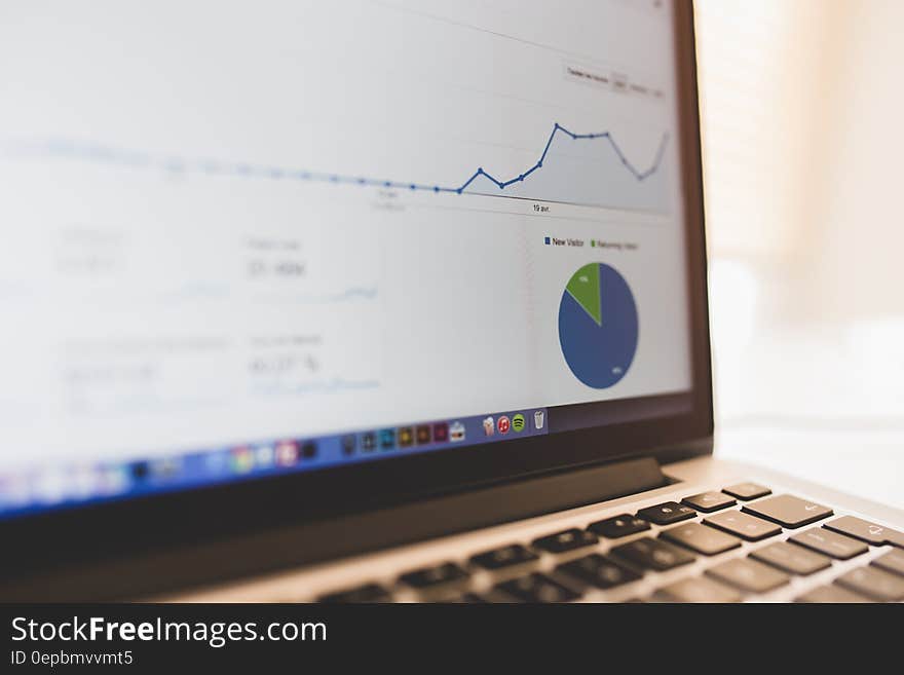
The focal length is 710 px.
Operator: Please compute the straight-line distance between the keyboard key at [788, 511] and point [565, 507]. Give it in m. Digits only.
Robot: 0.06
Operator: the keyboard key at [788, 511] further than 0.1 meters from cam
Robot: Yes
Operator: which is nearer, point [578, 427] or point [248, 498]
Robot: point [248, 498]
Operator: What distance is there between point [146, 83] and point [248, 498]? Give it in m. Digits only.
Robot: 0.09
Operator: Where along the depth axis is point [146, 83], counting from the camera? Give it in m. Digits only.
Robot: 0.14
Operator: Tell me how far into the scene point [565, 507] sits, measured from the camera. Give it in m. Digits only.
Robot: 0.18
